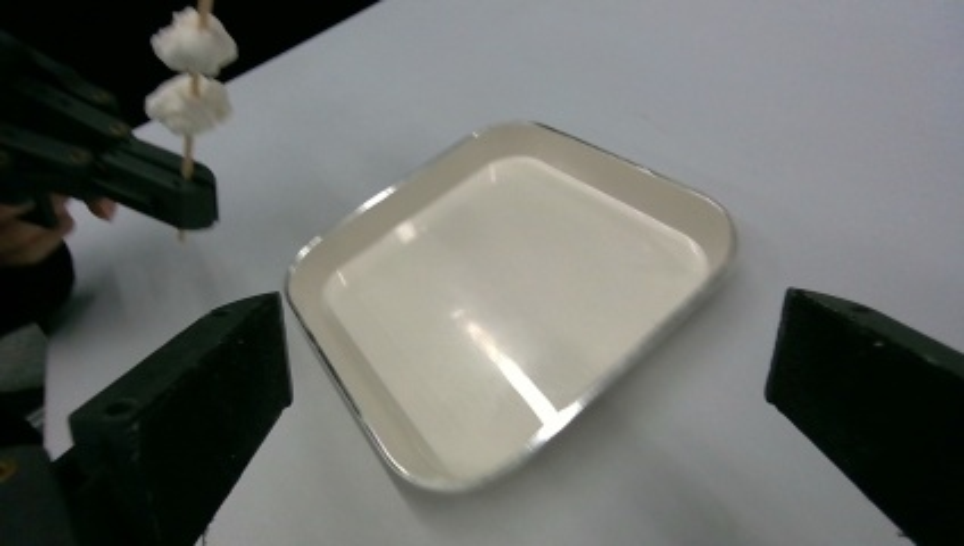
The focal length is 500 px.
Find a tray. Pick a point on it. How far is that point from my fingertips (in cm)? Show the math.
Where the fingertips would meet: at (519, 310), depth: about 11.2 cm
Tray: at (512, 308), depth: about 19.8 cm
Forward = object depth - fingertip depth = 19.8 - 11.2 = 8.6 cm
Right of the fingertips: about 0.4 cm
Down from the fingertips: about 0.5 cm
Straight-line distance = sqrt(forward^2 + right^2 + down^2) = sqrt(8.6^2 + 0.4^2 + 0.5^2) = 8.6 cm
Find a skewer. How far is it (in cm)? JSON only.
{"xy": [189, 160], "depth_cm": 19.1}
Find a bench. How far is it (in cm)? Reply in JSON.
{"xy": [799, 137], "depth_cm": 22.2}
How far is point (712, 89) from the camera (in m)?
0.262
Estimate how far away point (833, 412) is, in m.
0.077
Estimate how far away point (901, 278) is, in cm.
16.5
